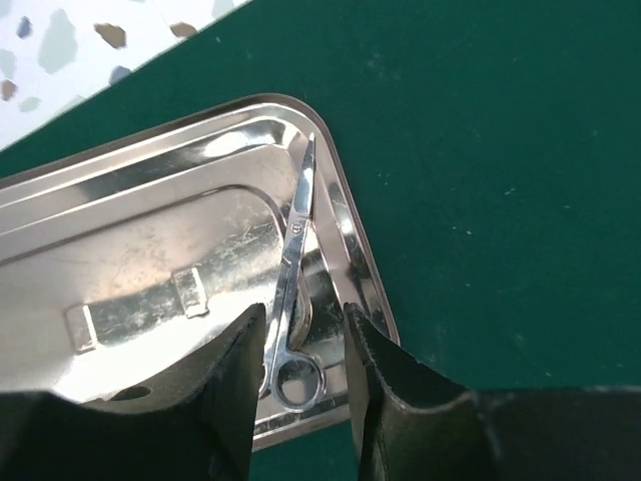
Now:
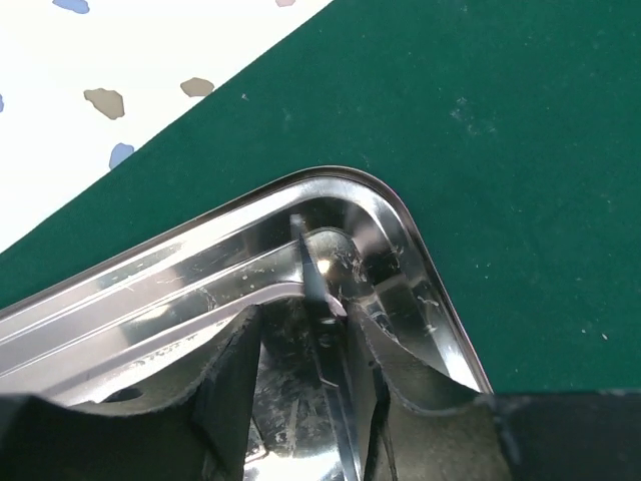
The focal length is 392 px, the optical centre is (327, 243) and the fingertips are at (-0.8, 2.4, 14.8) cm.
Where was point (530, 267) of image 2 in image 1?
[418, 177]
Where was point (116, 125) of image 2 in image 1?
[118, 53]
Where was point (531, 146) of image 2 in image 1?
[424, 92]
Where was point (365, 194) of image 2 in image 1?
[300, 117]
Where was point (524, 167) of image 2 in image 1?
[418, 106]
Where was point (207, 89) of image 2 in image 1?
[191, 32]
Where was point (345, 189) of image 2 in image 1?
[287, 113]
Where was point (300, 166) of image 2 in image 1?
[255, 92]
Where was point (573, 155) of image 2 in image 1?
[454, 101]
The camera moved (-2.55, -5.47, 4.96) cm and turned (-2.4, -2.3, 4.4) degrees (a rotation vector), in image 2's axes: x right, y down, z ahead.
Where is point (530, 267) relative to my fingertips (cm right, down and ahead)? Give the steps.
Match in image 1: (418, 177)
Lens distortion: small
Without the rotation = (418, 177) rotated by (2.4, 2.3, -4.4) degrees = (429, 152)
Parallax in y = 152 − 267 = -115 px
Pixels from centre = 152 − 243 = -91 px
Depth = (focal length × move down − pixels from centre × move ahead) / parallax = (392 × (-5.47) − (-91) × 4.96) / (-115) = (-2144.24 − (-451.36)) / (-115) = -1692.88 / (-115) = 14.7 cm
Right of the camera = (x − centre x) × depth / focal length = (530 − 327) × 14.7 / 392 = 7.6 cm
Down from the camera = (y − centre y) × depth / focal length = (267 − 243) × 14.7 / 392 = 0.9 cm
Offset = (right, down, depth) − fingertips = (7.6, 0.9, 14.7) − (-0.8, 2.4, 14.8) = (8.4, -1.5, -0.1) cm
Between the fingers? no
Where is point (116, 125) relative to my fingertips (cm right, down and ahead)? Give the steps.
Match in image 1: (118, 53)
Lens distortion: small
Without the rotation = (118, 53) rotated by (2.4, 2.3, -4.4) degrees = (119, 53)
Parallax in y = 53 − 125 = -72 px
Pixels from centre = 53 − 243 = -190 px
Depth = (focal length × move down − pixels from centre × move ahead) / parallax = (392 × (-5.47) − (-190) × 4.96) / (-72) = (-2144.24 − (-942.4)) / (-72) = -1201.84 / (-72) = 16.7 cm
Right of the camera = (x − centre x) × depth / focal length = (116 − 327) × 16.7 / 392 = -9.0 cm
Down from the camera = (y − centre y) × depth / focal length = (125 − 243) × 16.7 / 392 = -5.0 cm
Offset = (right, down, depth) − fingertips = (-9.0, -5.0, 16.7) − (-0.8, 2.4, 14.8) = (-8.2, -7.4, 1.9) cm
Between the fingers? no
